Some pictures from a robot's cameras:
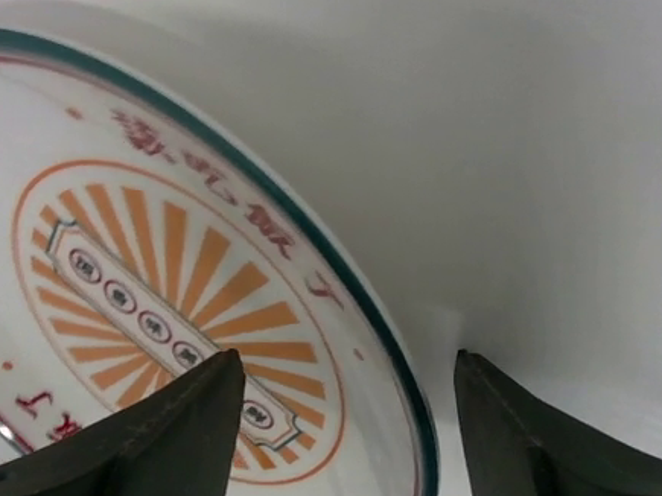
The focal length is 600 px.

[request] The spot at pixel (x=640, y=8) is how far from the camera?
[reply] 87 millimetres.
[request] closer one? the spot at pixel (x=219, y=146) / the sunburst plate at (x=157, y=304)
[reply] The spot at pixel (x=219, y=146).
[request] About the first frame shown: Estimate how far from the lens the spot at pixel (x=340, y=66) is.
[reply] 112 millimetres.
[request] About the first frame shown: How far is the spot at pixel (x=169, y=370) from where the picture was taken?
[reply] 185 millimetres.
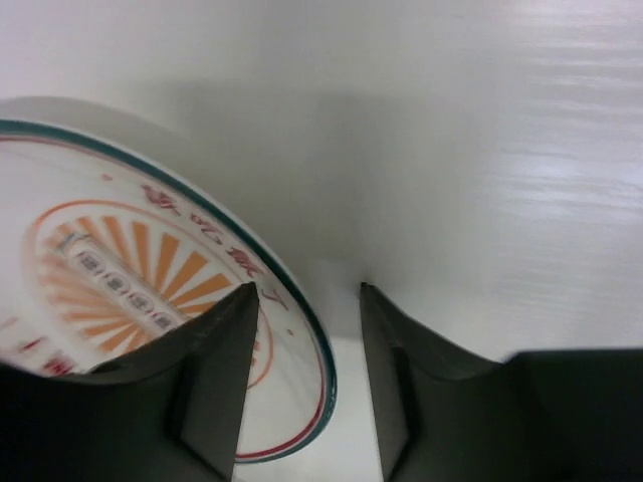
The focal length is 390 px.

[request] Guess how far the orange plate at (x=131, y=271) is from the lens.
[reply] 147 millimetres.
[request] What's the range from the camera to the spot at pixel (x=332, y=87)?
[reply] 105 millimetres.
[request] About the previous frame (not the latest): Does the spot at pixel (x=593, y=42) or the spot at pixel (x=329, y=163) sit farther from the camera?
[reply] The spot at pixel (x=329, y=163).
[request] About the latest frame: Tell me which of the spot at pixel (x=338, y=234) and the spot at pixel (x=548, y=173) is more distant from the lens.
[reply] The spot at pixel (x=338, y=234).
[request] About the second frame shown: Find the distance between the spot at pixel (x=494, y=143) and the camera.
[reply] 100 millimetres.
